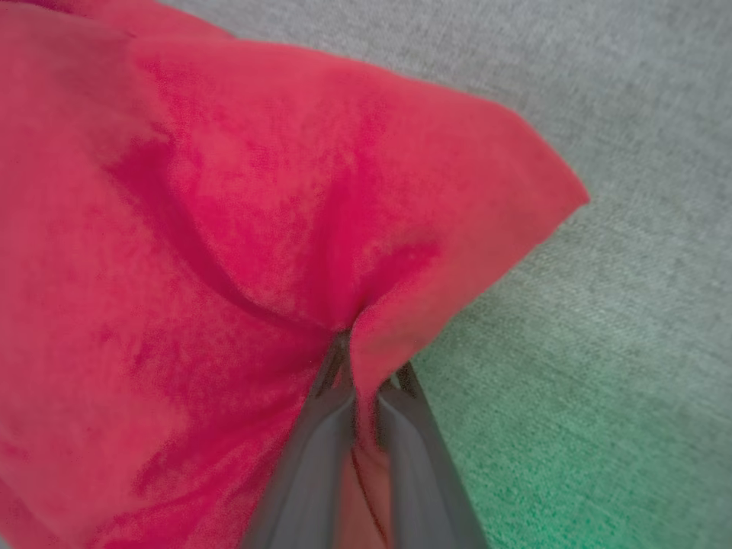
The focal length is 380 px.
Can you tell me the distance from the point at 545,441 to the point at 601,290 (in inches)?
1.59

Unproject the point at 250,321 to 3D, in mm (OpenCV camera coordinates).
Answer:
(-31, 13, 101)

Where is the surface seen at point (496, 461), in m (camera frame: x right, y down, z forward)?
(0.033, 0.047, 0.094)

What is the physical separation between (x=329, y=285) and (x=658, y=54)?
0.365 ft

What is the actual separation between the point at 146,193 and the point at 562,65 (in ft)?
0.399

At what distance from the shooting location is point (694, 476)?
0.087 metres

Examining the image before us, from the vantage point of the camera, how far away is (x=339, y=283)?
3.85 inches

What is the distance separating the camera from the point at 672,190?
0.096 m

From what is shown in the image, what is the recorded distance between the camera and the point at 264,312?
101mm

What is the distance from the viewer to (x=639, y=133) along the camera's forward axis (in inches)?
3.91

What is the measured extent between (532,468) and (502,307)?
40mm

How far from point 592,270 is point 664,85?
56 millimetres

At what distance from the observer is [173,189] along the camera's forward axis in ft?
0.344

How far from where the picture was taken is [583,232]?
0.098 m

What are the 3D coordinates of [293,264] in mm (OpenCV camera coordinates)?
(-19, -2, 97)

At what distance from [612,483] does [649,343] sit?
3.5 cm

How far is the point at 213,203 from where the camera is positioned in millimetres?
103

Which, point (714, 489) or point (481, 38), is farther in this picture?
point (481, 38)

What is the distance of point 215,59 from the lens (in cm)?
10.2
